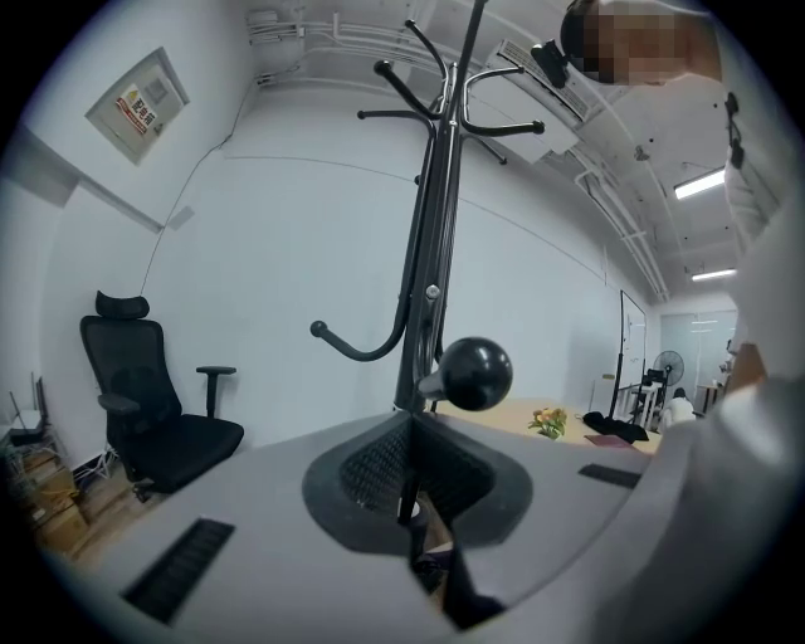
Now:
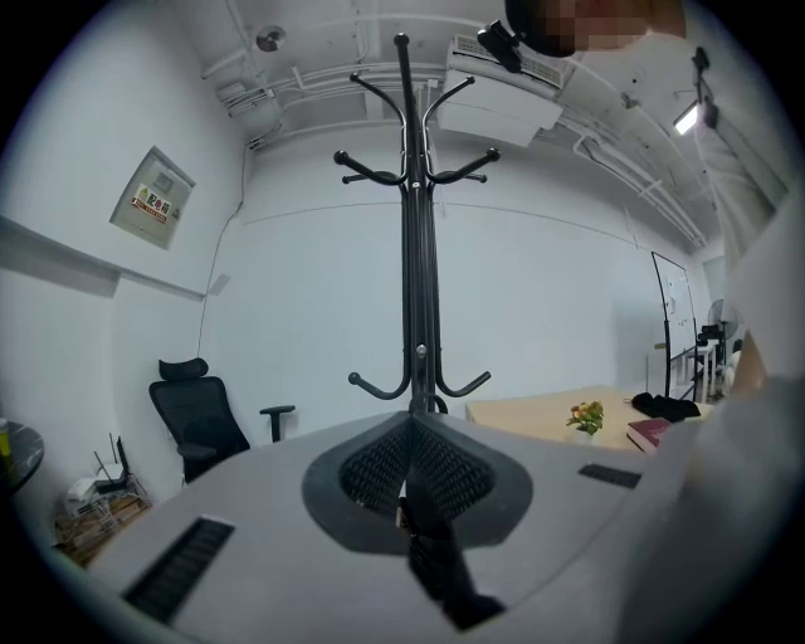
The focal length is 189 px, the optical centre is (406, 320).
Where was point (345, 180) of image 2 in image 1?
[361, 116]
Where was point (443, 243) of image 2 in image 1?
hidden
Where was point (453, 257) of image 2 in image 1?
hidden
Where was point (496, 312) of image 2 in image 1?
[466, 310]
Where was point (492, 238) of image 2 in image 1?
[479, 238]
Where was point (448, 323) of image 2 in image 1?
hidden
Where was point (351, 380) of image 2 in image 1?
[314, 330]
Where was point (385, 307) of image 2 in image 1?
[357, 278]
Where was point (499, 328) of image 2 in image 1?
[467, 326]
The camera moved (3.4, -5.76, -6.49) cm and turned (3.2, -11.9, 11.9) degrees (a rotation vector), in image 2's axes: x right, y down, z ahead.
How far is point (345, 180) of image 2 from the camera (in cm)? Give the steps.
Match in image 1: (361, 116)
Lens distortion: too large to triangulate
Depth by eye ≈ 39.8 cm
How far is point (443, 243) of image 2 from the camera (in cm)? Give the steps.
Match in image 1: hidden, so can't triangulate
Depth by eye ≈ 123.1 cm
